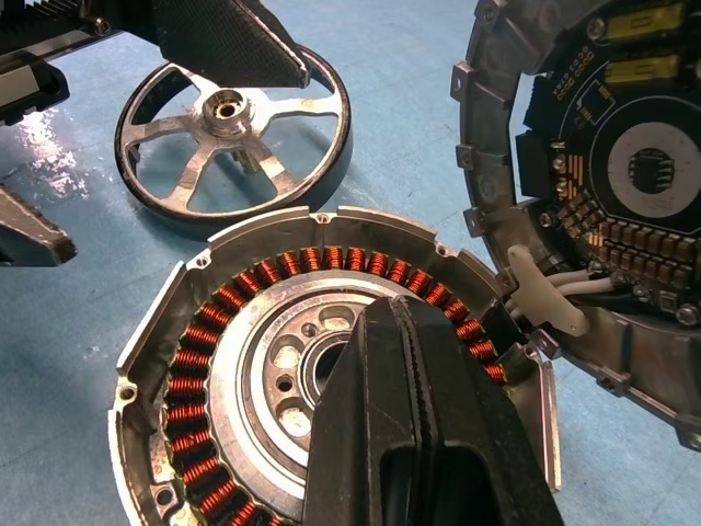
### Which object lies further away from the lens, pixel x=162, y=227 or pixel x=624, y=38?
Pixel x=162, y=227

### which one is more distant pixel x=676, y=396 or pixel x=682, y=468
Pixel x=682, y=468

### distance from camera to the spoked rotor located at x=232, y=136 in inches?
6.1 inches

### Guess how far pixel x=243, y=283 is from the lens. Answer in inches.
4.6 inches

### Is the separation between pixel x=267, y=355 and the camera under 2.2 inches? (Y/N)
N

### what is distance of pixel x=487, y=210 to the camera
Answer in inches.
4.4 inches

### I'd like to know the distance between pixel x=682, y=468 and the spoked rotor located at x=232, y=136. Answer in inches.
7.0 inches

